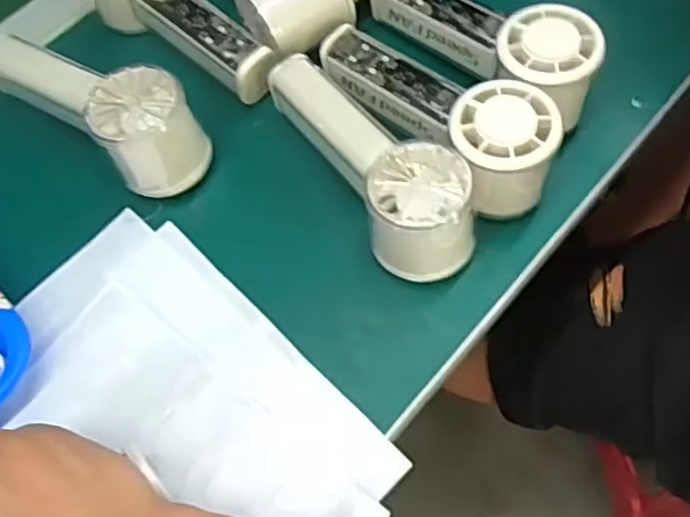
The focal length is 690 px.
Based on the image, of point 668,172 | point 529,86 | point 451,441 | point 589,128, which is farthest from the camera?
point 451,441

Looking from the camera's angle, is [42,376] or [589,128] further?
[589,128]

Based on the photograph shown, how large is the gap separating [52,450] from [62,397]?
88mm

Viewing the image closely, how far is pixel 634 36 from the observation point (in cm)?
45.2

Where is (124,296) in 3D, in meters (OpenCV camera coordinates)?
(-0.125, 0.021, 0.391)

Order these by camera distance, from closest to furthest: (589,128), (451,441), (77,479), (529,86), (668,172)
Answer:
(77,479)
(529,86)
(589,128)
(668,172)
(451,441)

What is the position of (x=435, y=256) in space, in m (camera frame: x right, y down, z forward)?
(0.050, -0.002, 0.378)

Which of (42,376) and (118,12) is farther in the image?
(118,12)

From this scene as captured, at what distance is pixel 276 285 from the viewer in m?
0.395

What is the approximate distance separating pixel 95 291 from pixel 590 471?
0.847 m

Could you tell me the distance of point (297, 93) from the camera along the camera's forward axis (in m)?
0.396

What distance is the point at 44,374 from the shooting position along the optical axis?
0.372 metres

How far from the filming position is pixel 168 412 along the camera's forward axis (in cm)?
36.3

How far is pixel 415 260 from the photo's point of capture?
381 millimetres

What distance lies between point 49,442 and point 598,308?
434mm

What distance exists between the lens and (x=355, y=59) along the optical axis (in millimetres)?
407

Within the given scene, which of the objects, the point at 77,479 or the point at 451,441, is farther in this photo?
the point at 451,441

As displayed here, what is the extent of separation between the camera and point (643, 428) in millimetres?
545

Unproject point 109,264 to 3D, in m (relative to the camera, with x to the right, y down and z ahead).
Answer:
(-0.137, 0.003, 0.400)

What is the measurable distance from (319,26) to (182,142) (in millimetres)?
111

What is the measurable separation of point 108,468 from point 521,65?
0.287 meters

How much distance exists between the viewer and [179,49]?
1.447 feet

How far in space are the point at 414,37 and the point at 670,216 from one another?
0.278 metres
